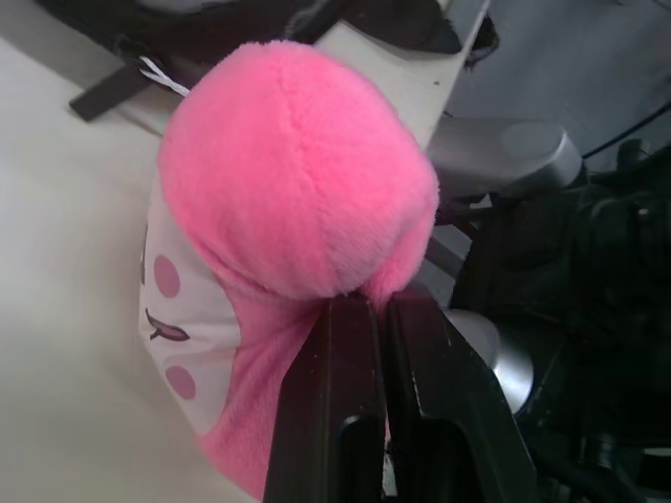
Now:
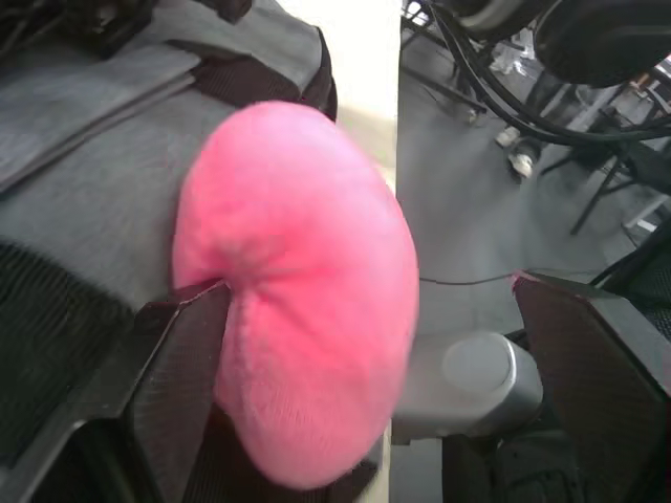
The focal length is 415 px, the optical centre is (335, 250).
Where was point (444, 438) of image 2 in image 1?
[472, 196]
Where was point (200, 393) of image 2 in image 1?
on the gripper
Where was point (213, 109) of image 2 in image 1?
out of view
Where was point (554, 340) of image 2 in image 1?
on the gripper
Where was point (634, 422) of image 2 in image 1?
on the gripper
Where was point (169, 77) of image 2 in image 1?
out of view
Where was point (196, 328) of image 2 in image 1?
on the gripper
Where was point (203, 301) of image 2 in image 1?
on the gripper
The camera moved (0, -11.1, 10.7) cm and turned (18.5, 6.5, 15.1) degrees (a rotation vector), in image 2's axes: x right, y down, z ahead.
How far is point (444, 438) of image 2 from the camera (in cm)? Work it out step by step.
Same point in image 1: (472, 196)
Lens distortion: small
Corrected for the turn = (472, 196) rotated by (-18.5, -6.5, -15.1) degrees = (421, 302)
Parallax in y = 302 − 438 = -136 px
Pixels from centre = 302 − 250 = 52 px
Depth = (focal length × move down − pixels from centre × move ahead) / parallax = (415 × (-11.1) − 52 × 10.7) / (-136) = (-4606.5 − 556.4) / (-136) = -5162.9 / (-136) = 38.0 cm
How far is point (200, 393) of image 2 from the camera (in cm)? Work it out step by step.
Same point in image 1: it moves with the camera, so can't triangulate
Depth by eye ≈ 7.8 cm
